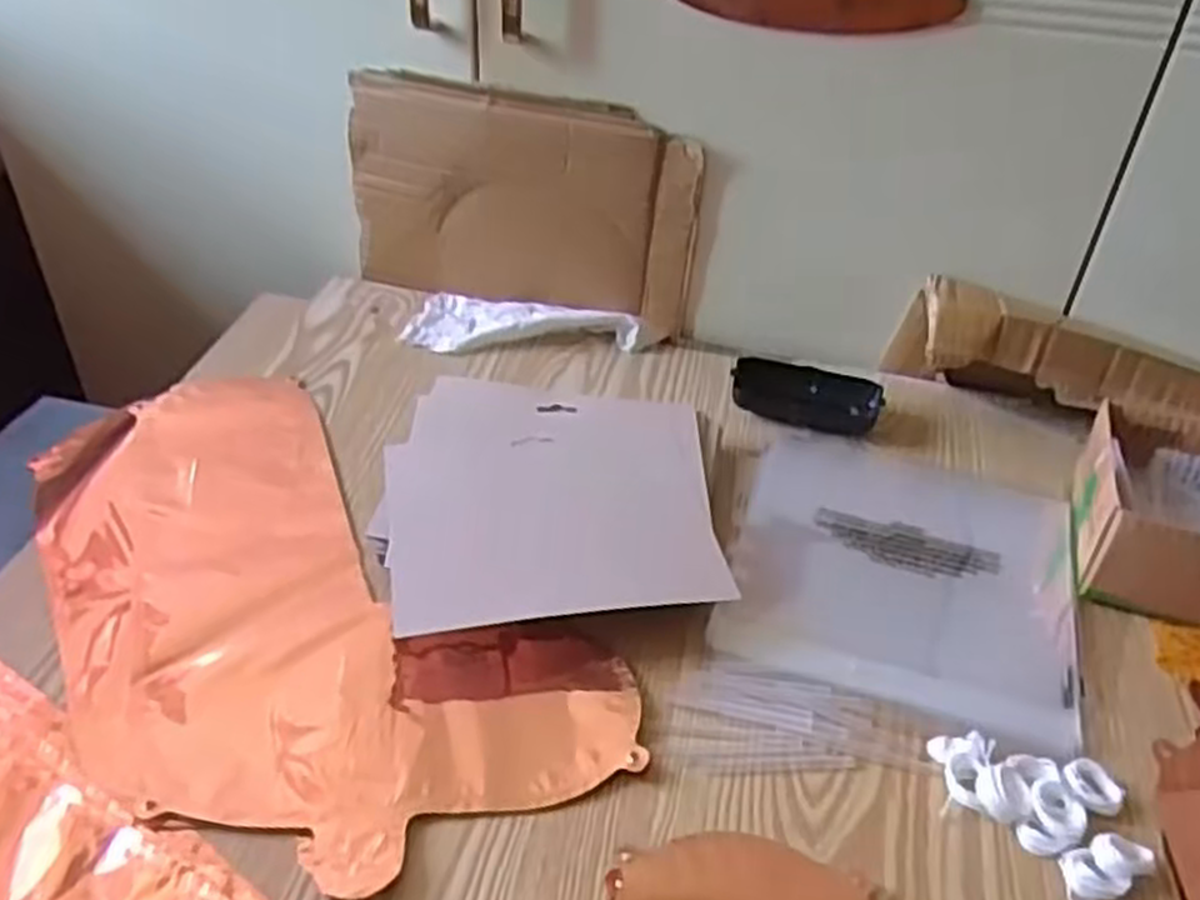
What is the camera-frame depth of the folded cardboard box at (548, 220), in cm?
77.9
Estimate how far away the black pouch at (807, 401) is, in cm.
72.7
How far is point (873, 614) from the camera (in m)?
0.601
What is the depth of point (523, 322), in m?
0.781
